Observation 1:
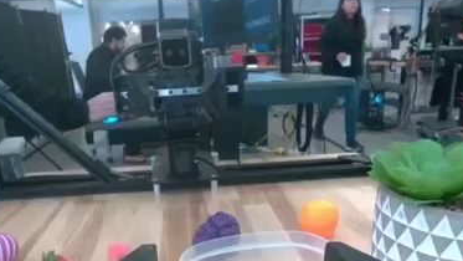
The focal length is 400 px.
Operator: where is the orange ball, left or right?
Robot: right
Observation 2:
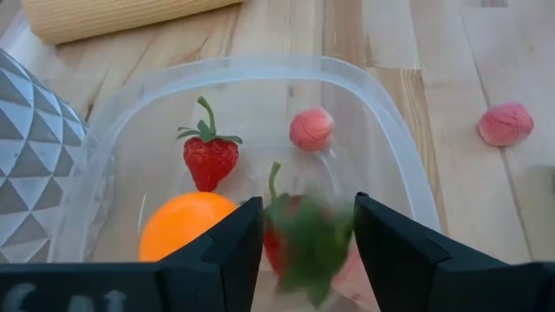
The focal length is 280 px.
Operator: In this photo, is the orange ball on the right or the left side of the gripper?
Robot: left
